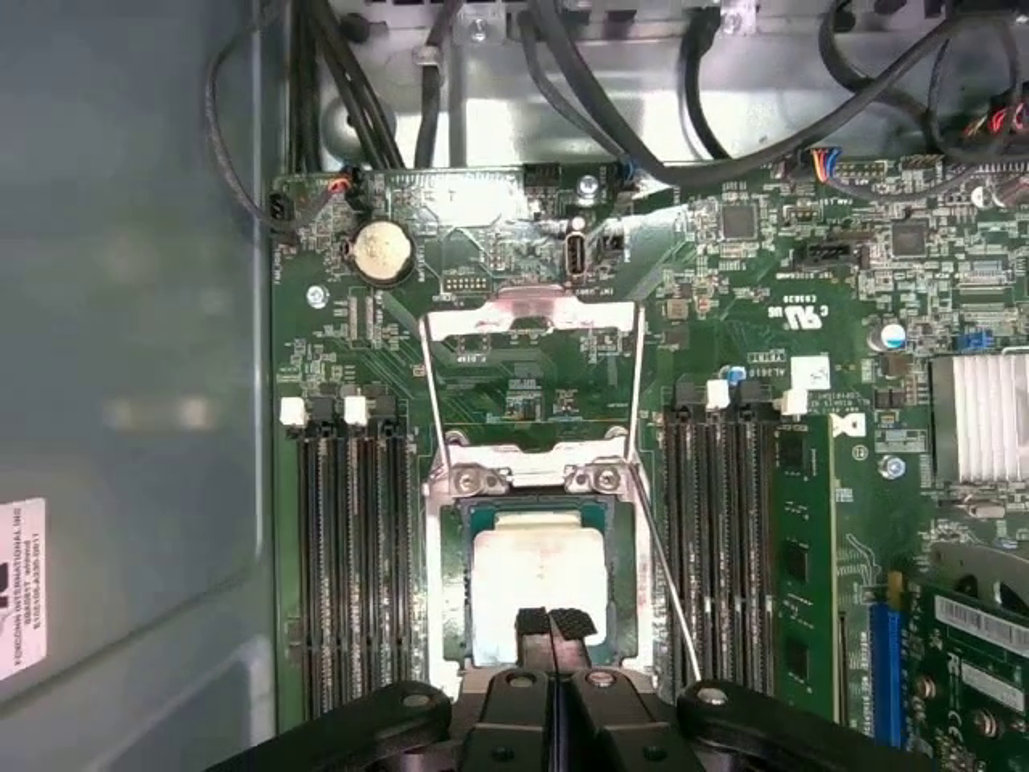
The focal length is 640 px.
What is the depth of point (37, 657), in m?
0.116
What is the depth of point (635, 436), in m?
0.217
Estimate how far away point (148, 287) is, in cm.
15.3
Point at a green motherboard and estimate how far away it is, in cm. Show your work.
Pixel: (737, 338)
Edge pixels: (274, 451), (934, 463)
Span in pixels = √((934 − 274)² + (463 − 451)²) = 660 px
Physical span ≈ 22.5 cm
Depth = focal length × physical span / span in pixels = 640 × 22.5 / 660 = 21.8 cm
